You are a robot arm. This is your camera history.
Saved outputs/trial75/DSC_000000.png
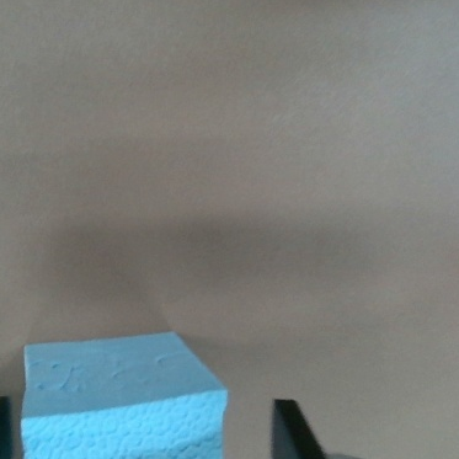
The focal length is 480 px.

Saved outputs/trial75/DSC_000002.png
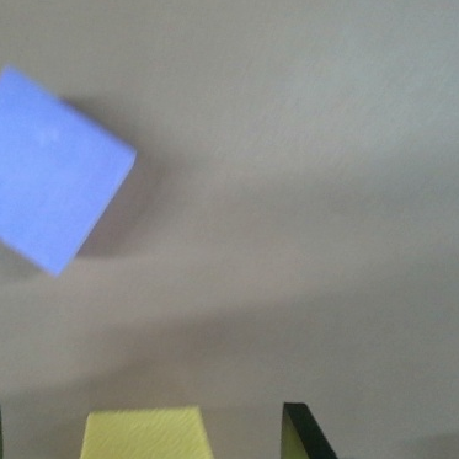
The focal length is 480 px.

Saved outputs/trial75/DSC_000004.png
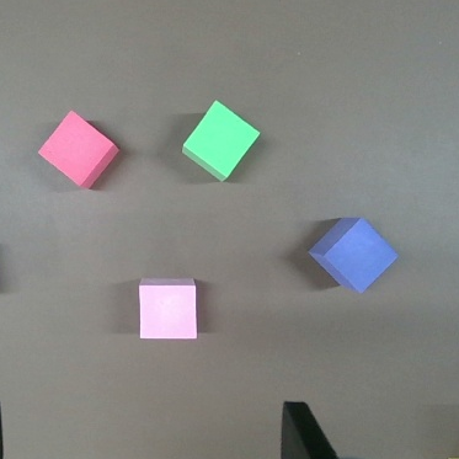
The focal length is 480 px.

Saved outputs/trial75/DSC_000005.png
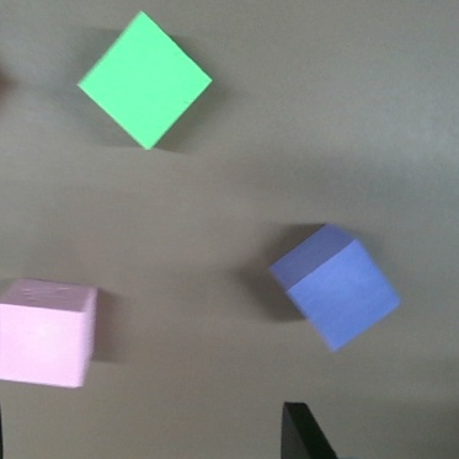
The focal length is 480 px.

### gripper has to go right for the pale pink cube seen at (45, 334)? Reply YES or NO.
NO

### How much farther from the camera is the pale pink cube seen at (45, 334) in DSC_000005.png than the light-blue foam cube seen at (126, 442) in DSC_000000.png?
8.4 inches

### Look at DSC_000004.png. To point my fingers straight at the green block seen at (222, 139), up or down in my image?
up

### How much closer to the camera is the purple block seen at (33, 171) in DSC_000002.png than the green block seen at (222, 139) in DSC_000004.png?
12.8 inches

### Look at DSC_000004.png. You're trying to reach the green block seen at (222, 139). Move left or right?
right

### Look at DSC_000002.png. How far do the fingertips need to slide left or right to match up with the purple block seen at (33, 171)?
left 1.7 inches

